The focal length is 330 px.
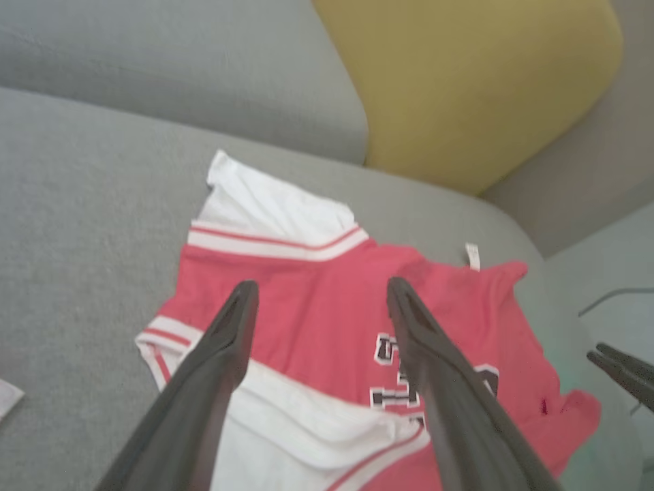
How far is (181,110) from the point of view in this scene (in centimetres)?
40.6

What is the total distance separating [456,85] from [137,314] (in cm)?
55.6

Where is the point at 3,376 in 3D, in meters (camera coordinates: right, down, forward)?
(-0.148, 0.060, 0.140)

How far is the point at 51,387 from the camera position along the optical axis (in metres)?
0.147

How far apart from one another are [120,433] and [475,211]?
56.8 centimetres

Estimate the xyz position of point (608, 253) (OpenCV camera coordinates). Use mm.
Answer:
(708, 19, 826)

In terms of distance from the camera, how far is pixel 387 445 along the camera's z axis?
200mm

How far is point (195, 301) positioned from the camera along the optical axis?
20.0 cm

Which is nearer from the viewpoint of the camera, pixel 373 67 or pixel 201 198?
pixel 201 198

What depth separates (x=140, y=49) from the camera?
0.370 m

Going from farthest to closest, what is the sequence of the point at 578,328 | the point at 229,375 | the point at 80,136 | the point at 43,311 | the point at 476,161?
the point at 476,161, the point at 578,328, the point at 80,136, the point at 43,311, the point at 229,375

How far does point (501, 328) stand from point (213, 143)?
0.359 metres

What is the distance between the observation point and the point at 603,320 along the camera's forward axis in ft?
2.695

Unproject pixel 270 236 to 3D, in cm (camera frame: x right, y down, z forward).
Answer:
(-4.3, -0.7, 25.4)

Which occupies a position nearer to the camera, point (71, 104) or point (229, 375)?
point (229, 375)

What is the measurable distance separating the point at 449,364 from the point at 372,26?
769 mm

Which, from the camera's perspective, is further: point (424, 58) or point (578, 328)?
point (424, 58)

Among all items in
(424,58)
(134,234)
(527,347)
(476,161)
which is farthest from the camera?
(476,161)

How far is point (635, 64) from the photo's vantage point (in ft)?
1.980

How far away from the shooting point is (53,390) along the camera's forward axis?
14.7cm

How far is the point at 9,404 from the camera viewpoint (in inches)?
5.21

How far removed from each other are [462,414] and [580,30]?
625 millimetres

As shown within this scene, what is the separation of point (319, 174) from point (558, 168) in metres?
0.597
